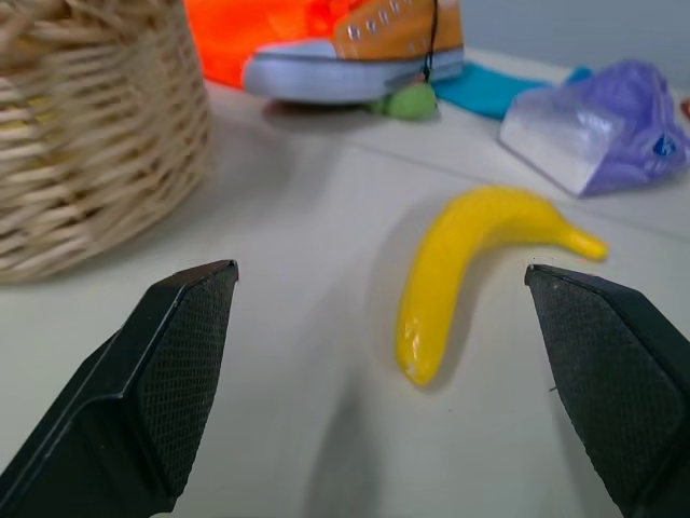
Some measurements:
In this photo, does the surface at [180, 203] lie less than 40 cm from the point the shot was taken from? Yes
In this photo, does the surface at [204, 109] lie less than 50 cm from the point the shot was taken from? Yes
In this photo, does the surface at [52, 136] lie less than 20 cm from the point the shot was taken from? Yes
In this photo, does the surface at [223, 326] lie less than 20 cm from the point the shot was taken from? Yes
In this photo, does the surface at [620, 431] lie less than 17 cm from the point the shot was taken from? Yes
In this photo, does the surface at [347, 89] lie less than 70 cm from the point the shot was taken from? Yes
